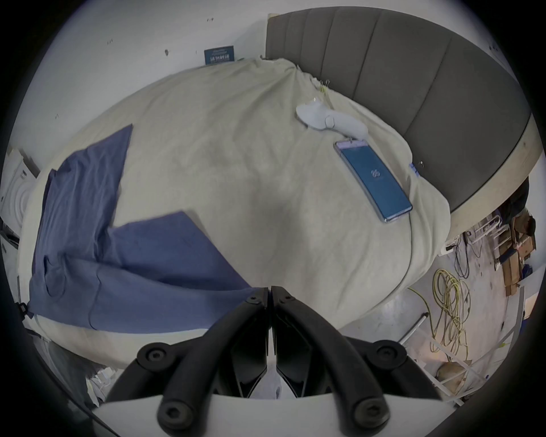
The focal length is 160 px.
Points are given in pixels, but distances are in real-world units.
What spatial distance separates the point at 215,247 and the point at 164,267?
68mm

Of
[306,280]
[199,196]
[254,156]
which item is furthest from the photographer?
[254,156]

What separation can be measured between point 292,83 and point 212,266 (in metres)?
0.463

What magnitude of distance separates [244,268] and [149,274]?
119 mm

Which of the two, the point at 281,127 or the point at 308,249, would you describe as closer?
the point at 308,249

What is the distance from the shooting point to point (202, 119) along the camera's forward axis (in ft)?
0.837

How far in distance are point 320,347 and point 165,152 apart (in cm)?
30.9

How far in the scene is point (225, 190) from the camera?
0.191 m

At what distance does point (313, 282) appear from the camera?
0.487 feet

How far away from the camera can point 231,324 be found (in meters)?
0.062

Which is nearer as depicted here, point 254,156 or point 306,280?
point 306,280

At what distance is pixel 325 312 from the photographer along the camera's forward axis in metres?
0.138

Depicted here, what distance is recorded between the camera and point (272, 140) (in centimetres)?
23.1

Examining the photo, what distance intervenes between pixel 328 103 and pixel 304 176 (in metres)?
0.239

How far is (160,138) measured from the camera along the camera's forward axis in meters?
0.235

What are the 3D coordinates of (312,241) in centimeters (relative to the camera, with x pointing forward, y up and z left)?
(16.5, -2.4, -4.2)

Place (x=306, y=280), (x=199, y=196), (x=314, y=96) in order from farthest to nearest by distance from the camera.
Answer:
(x=314, y=96)
(x=199, y=196)
(x=306, y=280)

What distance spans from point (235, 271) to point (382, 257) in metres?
0.169

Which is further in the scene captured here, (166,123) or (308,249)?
(166,123)

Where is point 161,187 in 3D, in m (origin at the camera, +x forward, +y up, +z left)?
(0.192, 0.045, 0.159)

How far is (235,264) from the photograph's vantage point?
0.156 m

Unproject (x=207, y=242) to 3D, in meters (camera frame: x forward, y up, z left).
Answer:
(0.164, -0.025, 0.070)

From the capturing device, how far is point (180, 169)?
205 millimetres
